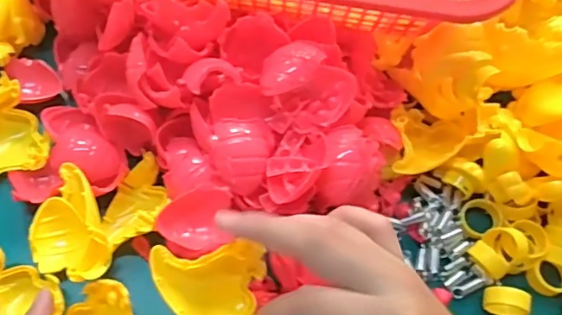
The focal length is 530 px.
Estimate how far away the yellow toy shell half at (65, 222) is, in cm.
32.5
